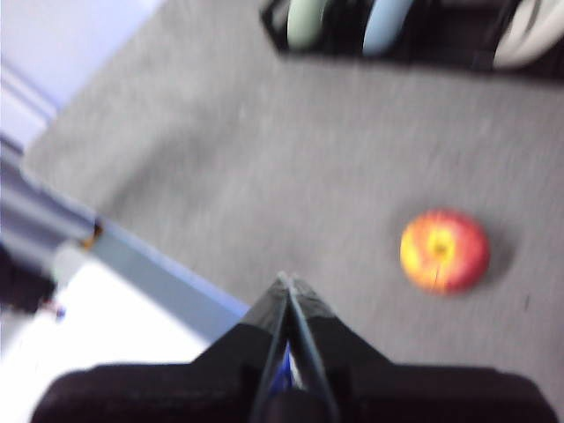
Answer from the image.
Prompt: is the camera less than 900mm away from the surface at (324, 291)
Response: Yes

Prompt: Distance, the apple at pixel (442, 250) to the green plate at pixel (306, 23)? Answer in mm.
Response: Around 355mm.

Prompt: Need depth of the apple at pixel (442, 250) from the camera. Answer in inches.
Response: About 12.7in from the camera.

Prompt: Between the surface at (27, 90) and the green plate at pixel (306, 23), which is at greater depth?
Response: The surface at (27, 90) is further away.

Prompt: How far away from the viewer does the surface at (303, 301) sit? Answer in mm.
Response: 111mm from the camera.

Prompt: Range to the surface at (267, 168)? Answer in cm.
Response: 52.5cm, roughly.

